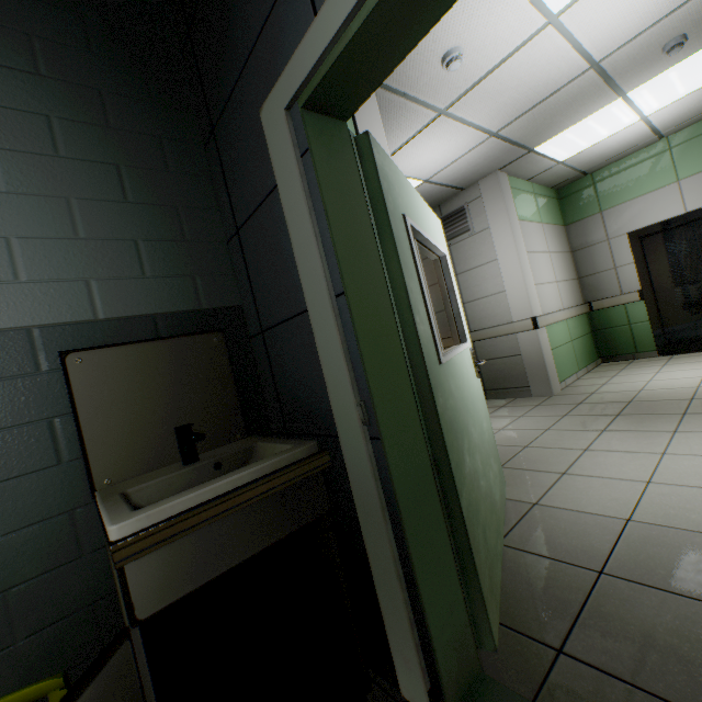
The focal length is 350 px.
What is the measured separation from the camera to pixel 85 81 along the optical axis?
1480 millimetres

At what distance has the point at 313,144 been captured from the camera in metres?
1.16

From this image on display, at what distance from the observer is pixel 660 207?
18.0 feet

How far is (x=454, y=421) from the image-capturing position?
1539 mm

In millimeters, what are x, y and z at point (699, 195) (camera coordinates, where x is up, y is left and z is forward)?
(2273, -5100, 5141)

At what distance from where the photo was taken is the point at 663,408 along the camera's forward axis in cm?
344

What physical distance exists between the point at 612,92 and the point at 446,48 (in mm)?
2405

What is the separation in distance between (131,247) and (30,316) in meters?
0.45

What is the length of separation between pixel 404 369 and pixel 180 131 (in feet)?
5.20

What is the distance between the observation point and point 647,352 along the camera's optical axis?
232 inches

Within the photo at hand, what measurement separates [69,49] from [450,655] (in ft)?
8.99

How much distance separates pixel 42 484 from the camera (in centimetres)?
120

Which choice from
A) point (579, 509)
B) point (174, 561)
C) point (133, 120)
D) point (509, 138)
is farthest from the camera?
point (509, 138)

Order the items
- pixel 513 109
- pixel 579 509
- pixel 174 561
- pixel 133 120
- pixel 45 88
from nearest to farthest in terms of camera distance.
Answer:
pixel 174 561, pixel 45 88, pixel 133 120, pixel 579 509, pixel 513 109

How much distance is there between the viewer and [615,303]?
607 centimetres

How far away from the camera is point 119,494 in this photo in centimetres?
111

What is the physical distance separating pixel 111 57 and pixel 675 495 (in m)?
3.67

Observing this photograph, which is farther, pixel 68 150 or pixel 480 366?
pixel 480 366

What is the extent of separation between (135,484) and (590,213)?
7.57 m

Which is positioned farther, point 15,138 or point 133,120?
point 133,120

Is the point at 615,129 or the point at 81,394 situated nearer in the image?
the point at 81,394

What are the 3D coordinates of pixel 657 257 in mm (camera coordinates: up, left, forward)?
(1519, -4964, 5684)

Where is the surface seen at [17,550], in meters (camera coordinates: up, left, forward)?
(-0.65, 1.09, 1.14)
